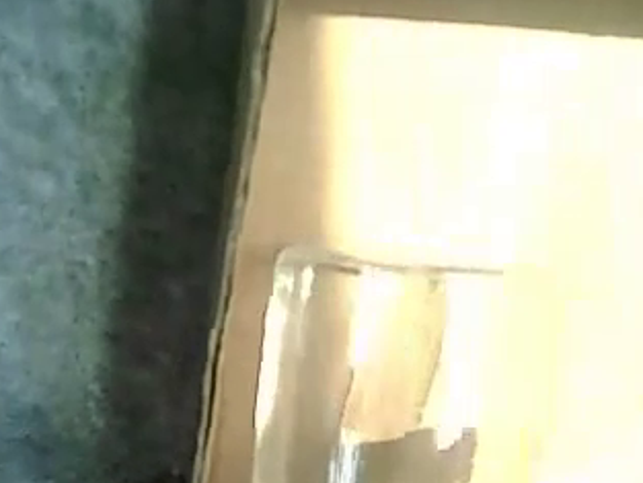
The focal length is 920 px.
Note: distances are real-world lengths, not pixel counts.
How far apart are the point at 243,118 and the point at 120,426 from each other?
0.198ft

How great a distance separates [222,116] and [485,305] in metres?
0.06

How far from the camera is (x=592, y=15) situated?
0.498 feet

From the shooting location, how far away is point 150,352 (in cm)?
16.1

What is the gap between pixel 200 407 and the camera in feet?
0.53

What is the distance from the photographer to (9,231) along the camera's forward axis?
152mm

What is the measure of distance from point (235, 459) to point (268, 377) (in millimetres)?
16

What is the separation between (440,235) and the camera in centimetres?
16.0

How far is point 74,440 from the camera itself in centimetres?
16.4

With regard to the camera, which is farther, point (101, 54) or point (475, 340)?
point (475, 340)

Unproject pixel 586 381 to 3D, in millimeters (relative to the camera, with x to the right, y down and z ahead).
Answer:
(49, 26, 172)

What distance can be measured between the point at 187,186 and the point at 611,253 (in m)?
0.07

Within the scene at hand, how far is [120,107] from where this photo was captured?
14.9cm

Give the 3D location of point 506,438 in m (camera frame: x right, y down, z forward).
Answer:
(0.035, 0.037, 0.173)

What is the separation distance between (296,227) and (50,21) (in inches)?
1.99

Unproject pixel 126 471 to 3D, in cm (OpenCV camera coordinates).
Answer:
(-3.6, 4.3, 16.7)

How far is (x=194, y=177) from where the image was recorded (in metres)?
0.15

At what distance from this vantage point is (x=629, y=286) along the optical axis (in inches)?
6.59

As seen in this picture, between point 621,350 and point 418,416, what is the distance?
39 millimetres
